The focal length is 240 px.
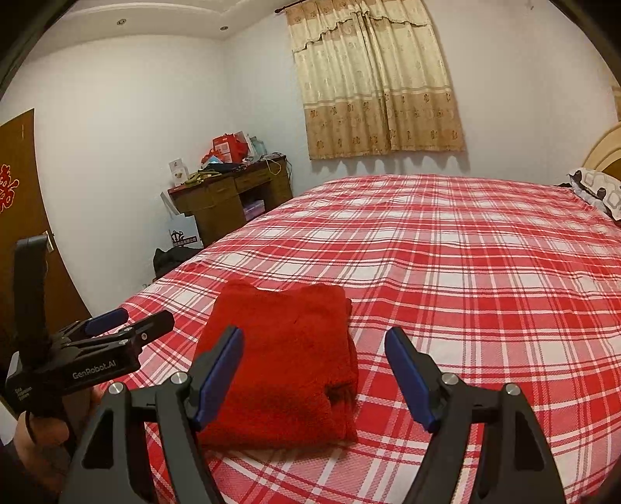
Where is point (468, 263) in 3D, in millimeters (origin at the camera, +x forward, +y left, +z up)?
(352, -269, 6)

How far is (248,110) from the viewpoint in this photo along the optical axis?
7.342ft

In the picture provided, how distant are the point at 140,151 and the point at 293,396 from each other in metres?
2.195

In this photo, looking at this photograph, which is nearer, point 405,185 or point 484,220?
point 484,220

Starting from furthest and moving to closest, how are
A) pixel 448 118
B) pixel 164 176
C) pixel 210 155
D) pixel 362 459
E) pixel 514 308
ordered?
pixel 210 155, pixel 164 176, pixel 448 118, pixel 514 308, pixel 362 459

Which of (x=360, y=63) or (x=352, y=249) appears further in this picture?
(x=360, y=63)

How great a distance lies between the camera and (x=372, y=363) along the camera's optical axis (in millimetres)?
234

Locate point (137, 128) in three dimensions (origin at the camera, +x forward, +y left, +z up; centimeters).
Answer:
(135.3, 149.1, 117.3)

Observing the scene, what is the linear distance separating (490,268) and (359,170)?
200.3cm

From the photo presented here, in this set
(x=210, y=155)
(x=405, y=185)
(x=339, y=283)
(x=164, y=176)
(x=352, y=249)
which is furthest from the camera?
(x=210, y=155)

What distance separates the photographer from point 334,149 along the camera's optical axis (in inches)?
80.61

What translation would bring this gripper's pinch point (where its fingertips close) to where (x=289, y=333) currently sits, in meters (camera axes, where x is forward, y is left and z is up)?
(0.121, 0.026, -0.036)

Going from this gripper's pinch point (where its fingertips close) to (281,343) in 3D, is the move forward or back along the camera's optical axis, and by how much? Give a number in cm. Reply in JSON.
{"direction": "forward", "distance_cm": 10.9}

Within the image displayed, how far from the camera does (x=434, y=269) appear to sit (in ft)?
1.181

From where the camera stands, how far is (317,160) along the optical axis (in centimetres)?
224.1

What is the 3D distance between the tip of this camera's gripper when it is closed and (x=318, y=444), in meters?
0.118

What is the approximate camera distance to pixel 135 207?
1.516m

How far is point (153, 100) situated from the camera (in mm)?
1398

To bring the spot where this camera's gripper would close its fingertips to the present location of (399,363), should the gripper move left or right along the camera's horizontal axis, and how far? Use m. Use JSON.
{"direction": "right", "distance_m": 0.037}

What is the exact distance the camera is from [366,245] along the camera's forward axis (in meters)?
0.487

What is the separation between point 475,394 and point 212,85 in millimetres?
2975

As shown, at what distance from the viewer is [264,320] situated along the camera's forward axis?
0.277 metres

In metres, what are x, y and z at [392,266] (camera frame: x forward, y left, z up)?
(0.393, -0.136, 0.000)

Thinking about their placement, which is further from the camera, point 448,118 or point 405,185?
point 448,118

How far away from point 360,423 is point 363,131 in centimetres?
215.8

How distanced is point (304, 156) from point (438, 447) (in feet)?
8.295

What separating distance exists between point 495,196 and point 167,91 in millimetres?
2606
